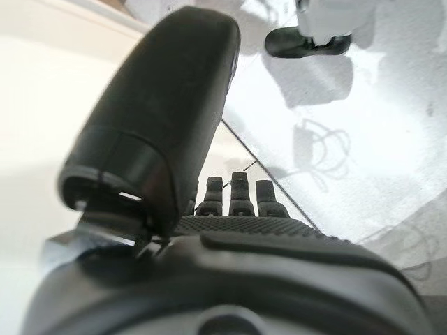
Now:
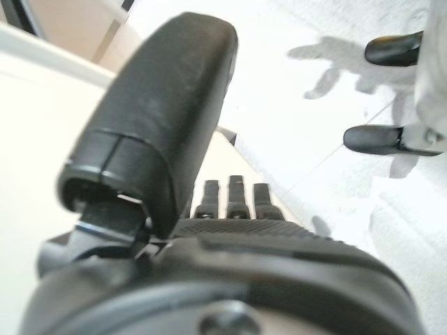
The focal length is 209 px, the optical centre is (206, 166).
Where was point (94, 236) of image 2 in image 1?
moved
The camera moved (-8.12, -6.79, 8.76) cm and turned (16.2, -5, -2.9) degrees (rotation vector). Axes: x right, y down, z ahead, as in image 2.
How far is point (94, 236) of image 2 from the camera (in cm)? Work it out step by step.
Match in image 1: it moved, so can't triangulate
Depth by eye ≈ 5.0 cm
